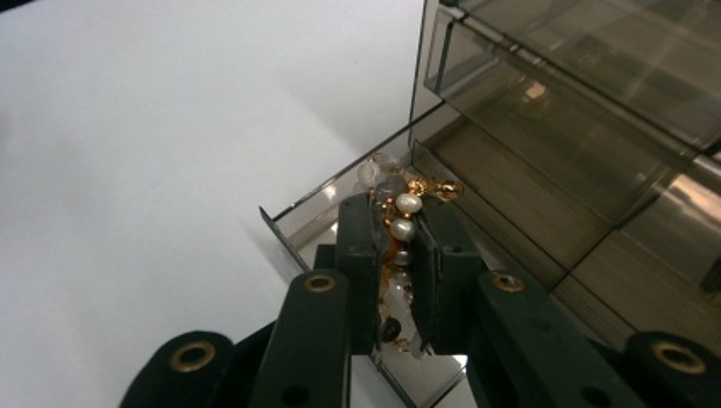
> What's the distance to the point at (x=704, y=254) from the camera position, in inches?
about 3 inches
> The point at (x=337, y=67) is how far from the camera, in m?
about 0.20 metres
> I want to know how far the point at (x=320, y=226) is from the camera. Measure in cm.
about 15 centimetres
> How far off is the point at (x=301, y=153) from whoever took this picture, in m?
about 0.17 metres
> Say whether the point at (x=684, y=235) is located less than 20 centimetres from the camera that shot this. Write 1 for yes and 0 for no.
1
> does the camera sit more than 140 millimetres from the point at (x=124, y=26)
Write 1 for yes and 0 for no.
1
